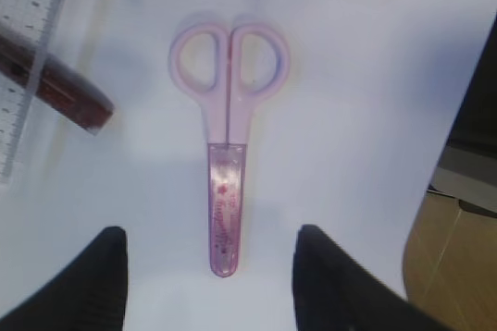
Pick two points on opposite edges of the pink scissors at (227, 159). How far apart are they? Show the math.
Actual size ≈ 12.0 cm
Endpoints: (225, 277), (230, 32)
Apparent size = √((230 - 225)² + (277 - 32)²) = 245 px
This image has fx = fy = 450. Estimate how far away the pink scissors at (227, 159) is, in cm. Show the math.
Distance = focal length · actual size / apparent size = 450 · 12.0 / 245 = 22.0 cm
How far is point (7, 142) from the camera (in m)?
0.22
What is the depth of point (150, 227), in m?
0.23
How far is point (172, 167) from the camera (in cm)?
22.3
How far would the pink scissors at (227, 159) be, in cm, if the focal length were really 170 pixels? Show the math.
Distance = focal length · actual size / apparent size = 170 · 12.0 / 245 = 8.3 cm
